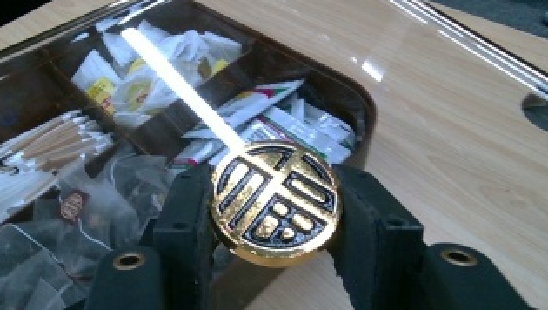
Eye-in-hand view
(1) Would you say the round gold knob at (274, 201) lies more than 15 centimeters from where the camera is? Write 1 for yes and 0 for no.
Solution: 0
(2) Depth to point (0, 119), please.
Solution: The depth is 29.4 centimeters.
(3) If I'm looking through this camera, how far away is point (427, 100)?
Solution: Looks like 32.9 centimeters.
